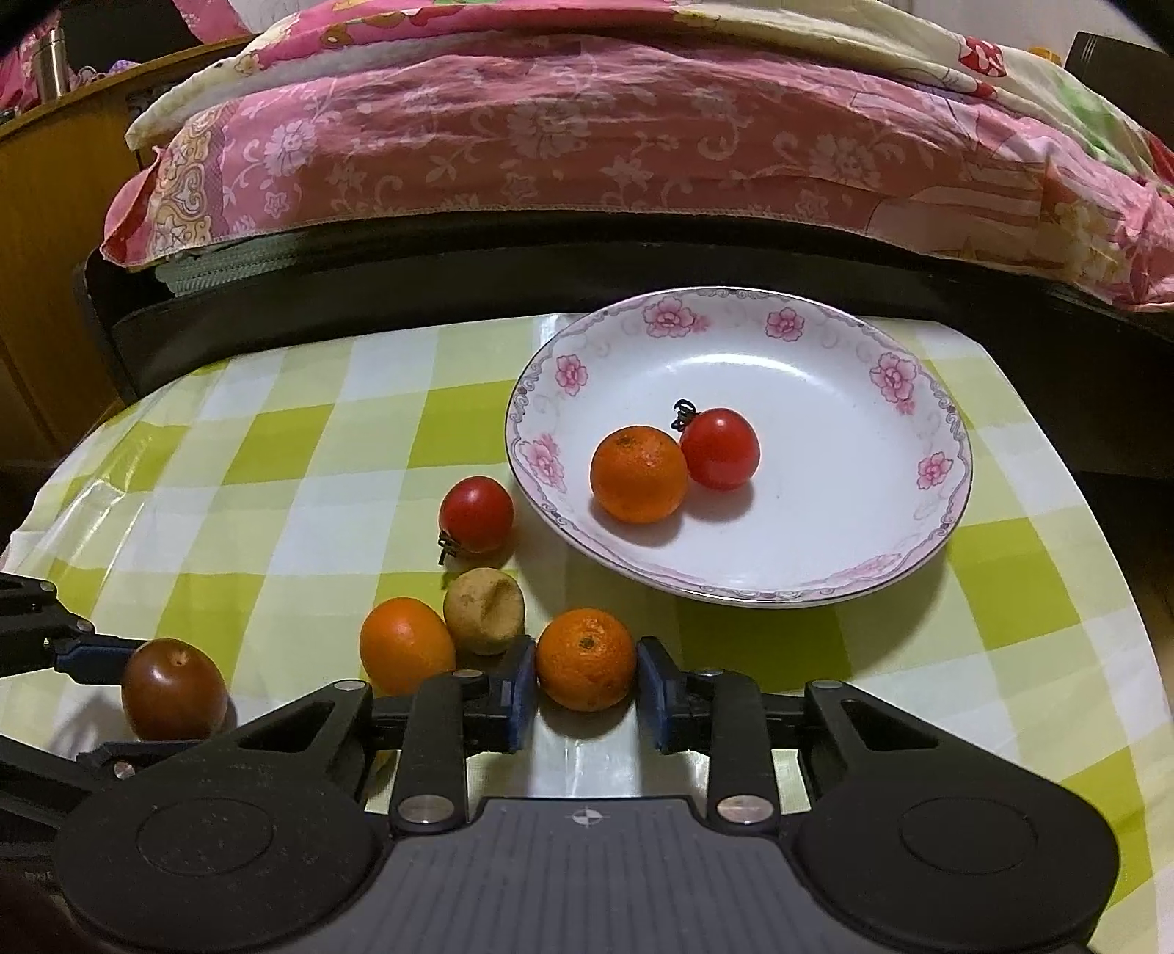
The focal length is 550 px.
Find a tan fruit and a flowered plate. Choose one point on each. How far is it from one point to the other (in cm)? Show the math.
Tan fruit: at (483, 601), depth ≈ 16.9 cm
Flowered plate: at (924, 543), depth ≈ 15.1 cm
Offset across the image ≈ 14.2 cm
Depth offset = 16.9 - 15.1 = 1.8 cm
Total distance = √(offset across the image² + depth offset²) = √(14.2² + 1.8²) = 14.3 cm
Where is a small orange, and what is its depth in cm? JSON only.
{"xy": [585, 657], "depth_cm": 13.8}
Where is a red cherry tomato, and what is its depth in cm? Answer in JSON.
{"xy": [720, 448], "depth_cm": 19.1}
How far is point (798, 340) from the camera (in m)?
0.249
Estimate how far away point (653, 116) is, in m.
0.230
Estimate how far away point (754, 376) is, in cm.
24.9
